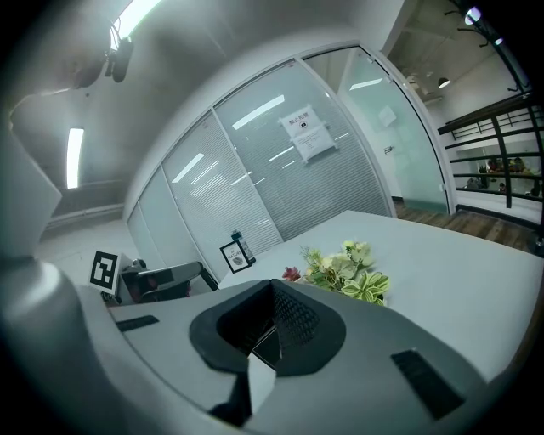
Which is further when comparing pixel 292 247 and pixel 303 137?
pixel 303 137

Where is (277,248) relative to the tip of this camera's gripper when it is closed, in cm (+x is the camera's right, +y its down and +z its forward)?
(4.8, 16.9, 79.1)

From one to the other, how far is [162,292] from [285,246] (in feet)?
2.51

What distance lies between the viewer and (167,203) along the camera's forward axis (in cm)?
158.6

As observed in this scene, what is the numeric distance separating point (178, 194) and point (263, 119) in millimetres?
1420

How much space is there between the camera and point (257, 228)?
51.20 inches

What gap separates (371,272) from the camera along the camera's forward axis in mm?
285

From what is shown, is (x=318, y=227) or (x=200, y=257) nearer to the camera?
(x=318, y=227)

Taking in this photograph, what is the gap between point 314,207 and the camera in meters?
1.14

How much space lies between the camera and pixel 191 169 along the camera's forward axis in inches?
54.41

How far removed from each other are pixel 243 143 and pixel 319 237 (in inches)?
44.47

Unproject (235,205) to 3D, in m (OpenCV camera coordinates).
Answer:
(-0.376, -0.128, 1.312)

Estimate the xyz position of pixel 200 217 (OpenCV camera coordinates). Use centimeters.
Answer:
(-88.3, 0.6, 146.5)

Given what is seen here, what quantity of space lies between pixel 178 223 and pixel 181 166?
2.547 ft

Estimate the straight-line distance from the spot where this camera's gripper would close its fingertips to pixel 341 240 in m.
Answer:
0.54

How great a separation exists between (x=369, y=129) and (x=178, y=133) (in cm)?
242.3

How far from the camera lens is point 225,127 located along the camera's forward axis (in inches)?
46.47

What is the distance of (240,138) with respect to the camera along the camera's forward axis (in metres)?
1.17

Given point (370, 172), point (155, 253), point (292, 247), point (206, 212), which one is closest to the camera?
point (292, 247)

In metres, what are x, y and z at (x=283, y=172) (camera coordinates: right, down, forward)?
(0.108, -0.419, 1.142)

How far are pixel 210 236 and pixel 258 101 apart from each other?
161.3 centimetres

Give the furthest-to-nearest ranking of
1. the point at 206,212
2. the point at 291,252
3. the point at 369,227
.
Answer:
the point at 206,212, the point at 291,252, the point at 369,227

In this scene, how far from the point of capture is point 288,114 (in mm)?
1020

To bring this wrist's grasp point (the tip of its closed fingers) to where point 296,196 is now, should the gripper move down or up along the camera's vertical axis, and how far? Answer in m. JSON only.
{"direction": "up", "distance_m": 0.244}

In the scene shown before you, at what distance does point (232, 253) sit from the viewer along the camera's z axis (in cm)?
83.5

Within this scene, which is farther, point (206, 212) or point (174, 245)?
point (174, 245)

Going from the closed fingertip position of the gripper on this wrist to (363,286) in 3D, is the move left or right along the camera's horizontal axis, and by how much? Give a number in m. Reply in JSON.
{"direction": "right", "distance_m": 0.174}
